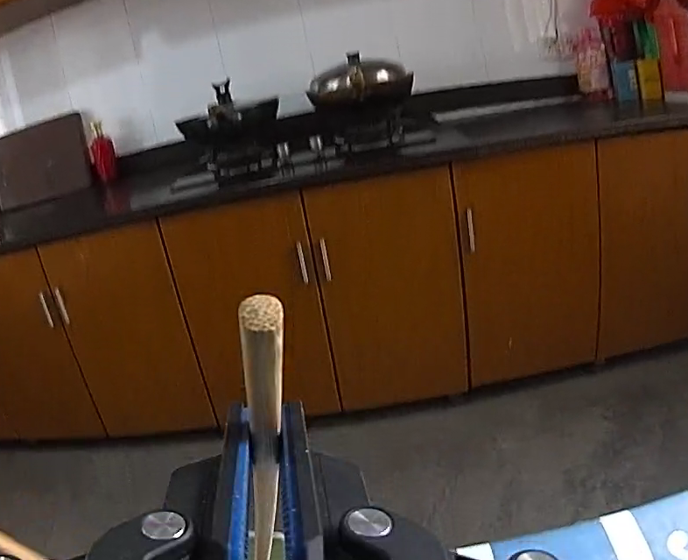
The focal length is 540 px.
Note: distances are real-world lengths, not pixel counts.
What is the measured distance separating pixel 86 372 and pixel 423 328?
100.5 cm

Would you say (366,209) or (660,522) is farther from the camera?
(366,209)

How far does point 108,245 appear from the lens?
4.409 feet

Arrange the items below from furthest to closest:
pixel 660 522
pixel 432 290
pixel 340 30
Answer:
pixel 340 30, pixel 432 290, pixel 660 522

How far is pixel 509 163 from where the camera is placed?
1304 mm

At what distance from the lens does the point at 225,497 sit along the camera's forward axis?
7.9 centimetres

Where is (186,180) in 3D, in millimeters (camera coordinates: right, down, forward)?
(-454, -294, 1514)

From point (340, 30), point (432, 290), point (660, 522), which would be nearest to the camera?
point (660, 522)

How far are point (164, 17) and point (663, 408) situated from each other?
6.653 ft

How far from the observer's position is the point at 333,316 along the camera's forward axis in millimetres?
1445

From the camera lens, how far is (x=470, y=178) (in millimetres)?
1316

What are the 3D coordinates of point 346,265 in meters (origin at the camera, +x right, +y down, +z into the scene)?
(0.006, -0.038, 1.392)

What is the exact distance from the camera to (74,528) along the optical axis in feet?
4.15

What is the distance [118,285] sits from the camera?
1.39m

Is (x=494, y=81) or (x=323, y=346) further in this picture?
(x=494, y=81)

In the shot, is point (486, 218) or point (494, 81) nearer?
point (486, 218)

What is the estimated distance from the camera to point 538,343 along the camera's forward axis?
1.50 meters

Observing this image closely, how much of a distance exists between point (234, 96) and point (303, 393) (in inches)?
39.91

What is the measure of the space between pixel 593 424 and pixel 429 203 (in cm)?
77.0

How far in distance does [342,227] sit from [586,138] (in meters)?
0.69

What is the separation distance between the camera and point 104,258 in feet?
4.45

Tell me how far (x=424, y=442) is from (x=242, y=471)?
1450 millimetres

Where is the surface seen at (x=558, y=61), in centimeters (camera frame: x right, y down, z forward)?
(79.3, -77.3, 173.6)
